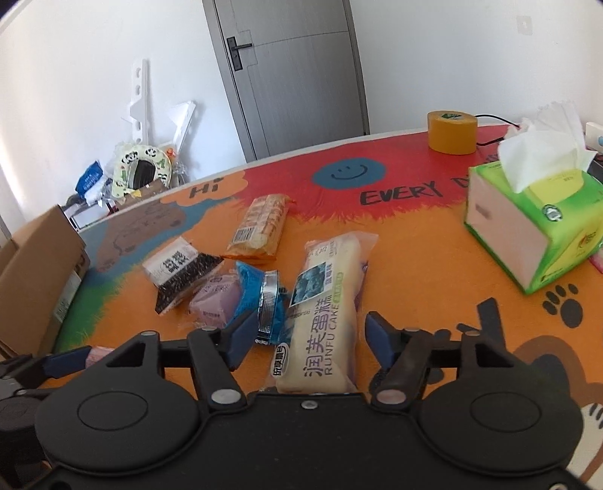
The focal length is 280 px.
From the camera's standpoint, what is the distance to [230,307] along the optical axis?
0.177m

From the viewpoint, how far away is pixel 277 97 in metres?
1.555

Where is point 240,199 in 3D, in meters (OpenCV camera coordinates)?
(-0.088, -0.062, 0.347)

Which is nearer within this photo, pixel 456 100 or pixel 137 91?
pixel 456 100

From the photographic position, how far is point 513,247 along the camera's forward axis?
16.0 centimetres

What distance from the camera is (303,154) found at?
427 mm

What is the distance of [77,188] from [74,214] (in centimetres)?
23.1

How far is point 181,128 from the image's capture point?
57.00 inches

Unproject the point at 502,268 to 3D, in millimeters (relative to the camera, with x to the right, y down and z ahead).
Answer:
(149, 16, 180)

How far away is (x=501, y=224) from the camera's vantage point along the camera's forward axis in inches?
6.64

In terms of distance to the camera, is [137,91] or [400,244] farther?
[137,91]

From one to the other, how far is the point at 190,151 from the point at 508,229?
1848 millimetres

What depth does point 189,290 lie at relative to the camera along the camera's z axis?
0.210 metres

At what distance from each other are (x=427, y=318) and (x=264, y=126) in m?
1.739

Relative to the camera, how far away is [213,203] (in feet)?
1.162

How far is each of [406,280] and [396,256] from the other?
0.027 m

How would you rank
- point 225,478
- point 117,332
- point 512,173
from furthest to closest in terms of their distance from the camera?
point 117,332 → point 512,173 → point 225,478

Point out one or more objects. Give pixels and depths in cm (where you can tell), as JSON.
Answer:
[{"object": "long cake packet", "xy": [326, 313], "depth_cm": 13.3}, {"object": "cardboard box", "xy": [38, 271]}]
